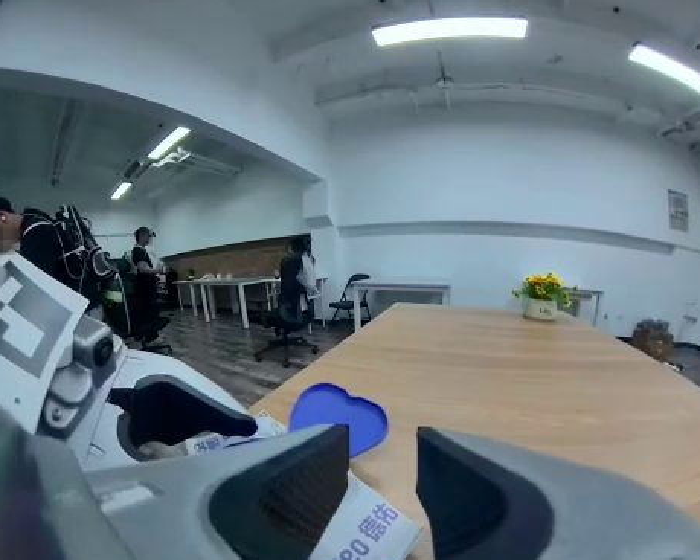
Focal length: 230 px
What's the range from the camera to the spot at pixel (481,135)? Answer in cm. 236.5 cm.
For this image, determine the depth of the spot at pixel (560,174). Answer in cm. 200.2 cm.
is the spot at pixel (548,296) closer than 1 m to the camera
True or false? True.
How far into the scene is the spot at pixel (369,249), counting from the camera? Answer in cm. 316.6 cm.
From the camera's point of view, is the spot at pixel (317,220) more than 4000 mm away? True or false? False.
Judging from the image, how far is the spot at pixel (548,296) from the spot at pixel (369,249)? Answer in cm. 262.8 cm.
